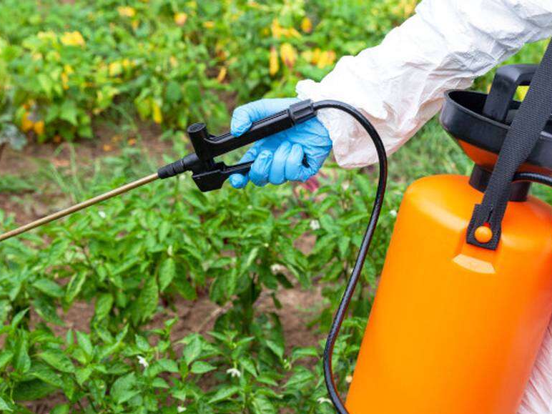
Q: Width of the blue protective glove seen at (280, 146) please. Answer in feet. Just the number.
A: 0.3
